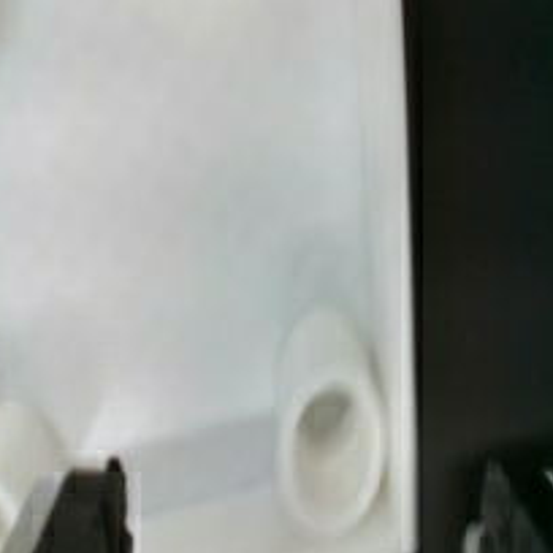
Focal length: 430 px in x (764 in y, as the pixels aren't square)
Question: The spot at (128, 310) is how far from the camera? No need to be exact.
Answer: 0.15 m

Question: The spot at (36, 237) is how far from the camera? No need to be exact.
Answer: 0.15 m

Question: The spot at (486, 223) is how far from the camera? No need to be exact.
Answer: 0.15 m

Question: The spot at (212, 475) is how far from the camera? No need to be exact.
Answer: 0.17 m

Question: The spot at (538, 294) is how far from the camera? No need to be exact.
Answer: 0.16 m

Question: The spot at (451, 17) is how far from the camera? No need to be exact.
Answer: 0.14 m

